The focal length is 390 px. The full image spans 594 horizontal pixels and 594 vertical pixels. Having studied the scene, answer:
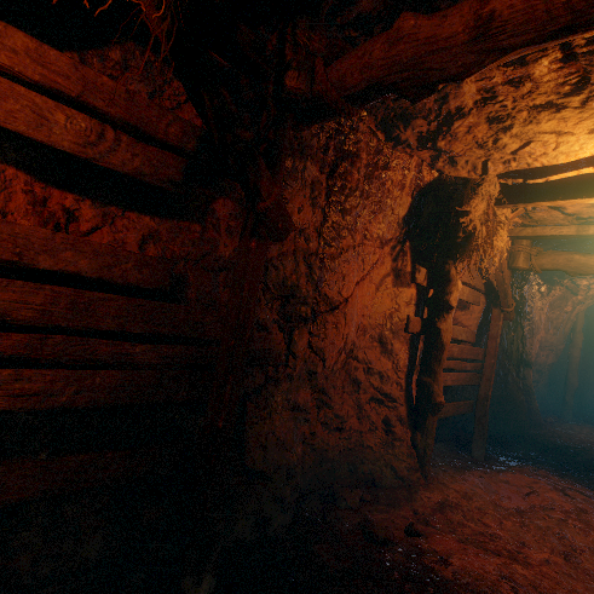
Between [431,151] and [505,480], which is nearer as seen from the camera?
[431,151]

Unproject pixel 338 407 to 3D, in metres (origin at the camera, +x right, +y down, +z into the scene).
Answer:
(0.54, 1.45, 5.07)

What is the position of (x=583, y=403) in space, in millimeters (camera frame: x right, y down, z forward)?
(11973, 4454, 16333)

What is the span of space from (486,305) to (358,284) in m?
4.57

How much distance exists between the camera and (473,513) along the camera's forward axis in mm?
4805

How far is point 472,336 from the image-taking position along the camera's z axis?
282 inches

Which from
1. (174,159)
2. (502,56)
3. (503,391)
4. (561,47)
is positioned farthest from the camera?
(503,391)

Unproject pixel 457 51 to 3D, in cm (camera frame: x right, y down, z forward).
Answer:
(89, -137, 219)

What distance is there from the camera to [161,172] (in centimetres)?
261

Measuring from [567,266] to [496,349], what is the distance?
190 cm

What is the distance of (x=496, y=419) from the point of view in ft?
31.5

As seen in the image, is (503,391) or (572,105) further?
(503,391)

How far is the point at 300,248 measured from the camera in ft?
13.5

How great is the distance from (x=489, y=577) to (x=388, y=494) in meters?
1.82

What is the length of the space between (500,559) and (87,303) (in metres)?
4.31

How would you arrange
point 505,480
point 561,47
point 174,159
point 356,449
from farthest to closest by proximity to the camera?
point 505,480 → point 356,449 → point 561,47 → point 174,159

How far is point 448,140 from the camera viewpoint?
15.3 ft

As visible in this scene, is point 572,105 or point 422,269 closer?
point 572,105

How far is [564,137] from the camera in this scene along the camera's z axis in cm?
436

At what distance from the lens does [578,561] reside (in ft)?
13.6

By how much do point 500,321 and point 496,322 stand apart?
0.07m

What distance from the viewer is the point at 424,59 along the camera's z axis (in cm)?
232

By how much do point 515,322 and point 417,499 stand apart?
6729 mm
